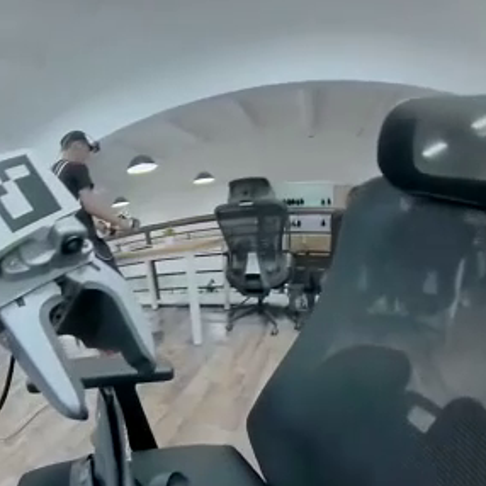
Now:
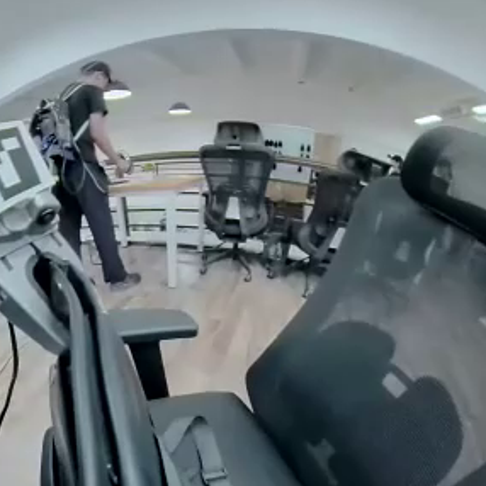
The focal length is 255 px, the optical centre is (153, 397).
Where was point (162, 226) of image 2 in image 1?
[186, 288]
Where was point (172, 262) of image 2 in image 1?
[196, 320]
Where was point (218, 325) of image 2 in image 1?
[242, 379]
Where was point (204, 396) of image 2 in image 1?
[193, 449]
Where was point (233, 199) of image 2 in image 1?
[251, 255]
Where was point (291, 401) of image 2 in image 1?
[295, 451]
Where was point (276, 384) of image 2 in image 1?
[279, 431]
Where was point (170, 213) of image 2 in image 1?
[191, 274]
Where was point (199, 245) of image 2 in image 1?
[226, 304]
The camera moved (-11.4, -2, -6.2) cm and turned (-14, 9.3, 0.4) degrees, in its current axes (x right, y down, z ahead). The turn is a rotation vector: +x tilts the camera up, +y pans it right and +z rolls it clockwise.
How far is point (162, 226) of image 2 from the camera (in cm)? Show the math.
In image 1: (186, 288)
Lens distortion: too large to triangulate
Depth by eye ≈ 248.8 cm
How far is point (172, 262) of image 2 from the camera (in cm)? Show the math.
In image 1: (196, 320)
Lens distortion: too large to triangulate
Depth by eye ≈ 176.4 cm
